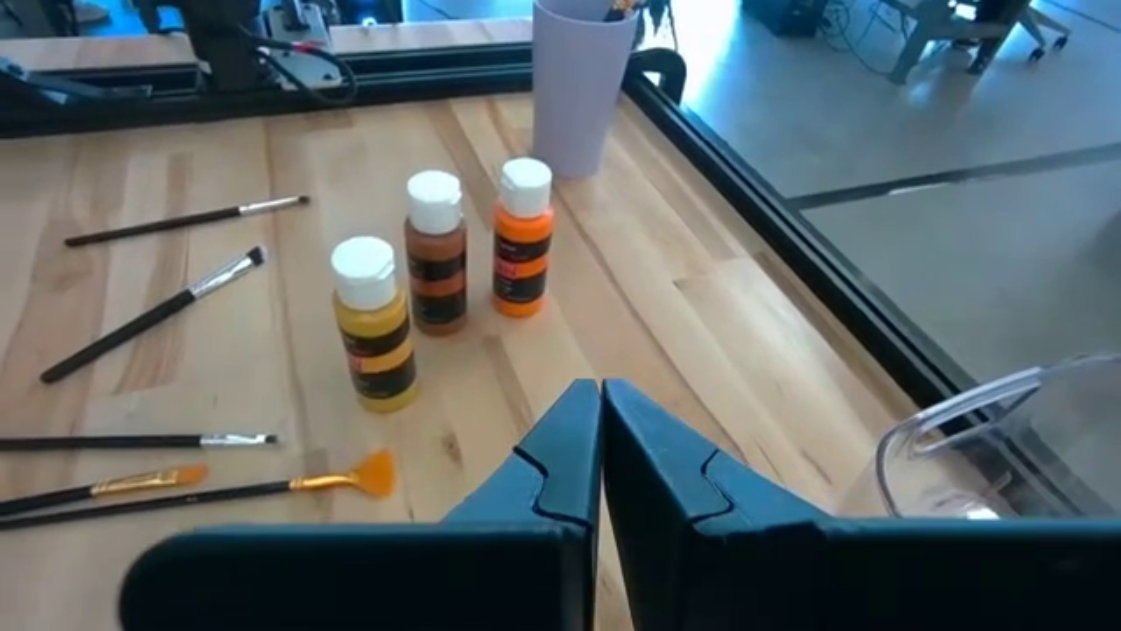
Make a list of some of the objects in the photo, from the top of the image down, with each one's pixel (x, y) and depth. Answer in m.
- lavender plastic cup: [578, 58], 0.401 m
- orange paint bottle: [524, 214], 0.311 m
- brown paint bottle: [435, 225], 0.290 m
- black paintbrush: [254, 258], 0.373 m
- yellow paint bottle: [372, 314], 0.255 m
- clear plastic container: [1032, 442], 0.295 m
- black paintbrush: [74, 442], 0.275 m
- black paintbrush: [375, 475], 0.281 m
- black paintbrush: [179, 475], 0.270 m

